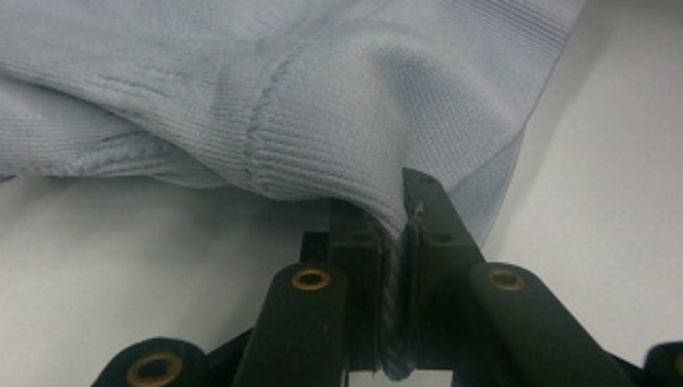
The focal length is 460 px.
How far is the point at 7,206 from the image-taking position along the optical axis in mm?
151

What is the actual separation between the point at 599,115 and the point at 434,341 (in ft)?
0.433

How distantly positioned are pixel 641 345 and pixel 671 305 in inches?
0.68

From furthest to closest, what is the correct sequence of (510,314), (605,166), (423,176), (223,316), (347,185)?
(605,166), (223,316), (423,176), (347,185), (510,314)

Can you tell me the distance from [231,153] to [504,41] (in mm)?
97

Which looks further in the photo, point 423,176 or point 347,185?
point 423,176

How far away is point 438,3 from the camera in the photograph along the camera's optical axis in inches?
5.88

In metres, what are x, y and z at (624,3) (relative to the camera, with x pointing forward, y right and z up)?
(0.197, 0.122, 0.082)

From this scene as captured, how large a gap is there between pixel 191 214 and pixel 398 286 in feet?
0.286

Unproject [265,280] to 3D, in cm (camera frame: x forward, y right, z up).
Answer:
(14.2, -2.3, -2.7)

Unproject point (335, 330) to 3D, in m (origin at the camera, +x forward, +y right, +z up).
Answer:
(0.063, -0.001, -0.019)

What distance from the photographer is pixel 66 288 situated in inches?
5.48

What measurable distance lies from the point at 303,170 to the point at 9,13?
10.3 cm

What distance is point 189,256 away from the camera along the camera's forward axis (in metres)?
0.144

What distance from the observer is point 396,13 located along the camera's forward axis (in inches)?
5.66

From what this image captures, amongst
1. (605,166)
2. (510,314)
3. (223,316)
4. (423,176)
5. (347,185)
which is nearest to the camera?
(510,314)

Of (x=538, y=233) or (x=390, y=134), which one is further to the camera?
(x=538, y=233)

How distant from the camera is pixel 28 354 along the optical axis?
13.1 cm

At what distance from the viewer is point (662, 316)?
0.139m

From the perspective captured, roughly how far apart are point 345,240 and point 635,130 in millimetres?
140

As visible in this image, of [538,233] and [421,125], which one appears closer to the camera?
[421,125]

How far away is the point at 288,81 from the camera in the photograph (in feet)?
0.309

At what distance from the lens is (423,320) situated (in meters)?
0.081
